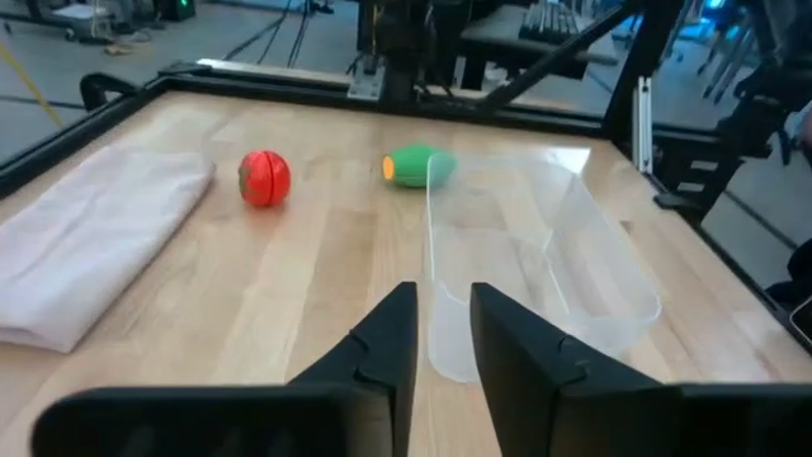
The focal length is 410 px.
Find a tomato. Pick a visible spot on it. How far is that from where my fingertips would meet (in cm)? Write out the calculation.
Where the fingertips would meet: pixel (447, 305), depth ≈ 11.0 cm
Tomato: pixel (264, 178), depth ≈ 38.8 cm
Forward = object depth − fingertip depth = 38.8 − 11.0 = 27.8 cm
Right of the fingertips ≈ -14.7 cm
Down from the fingertips ≈ -7.1 cm
Distance = √(forward² + right² + down²) = √(27.8² + (-14.7)² + (-7.1)²) = 32.2 cm
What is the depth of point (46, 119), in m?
2.195
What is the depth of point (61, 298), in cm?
27.4
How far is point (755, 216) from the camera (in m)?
2.292
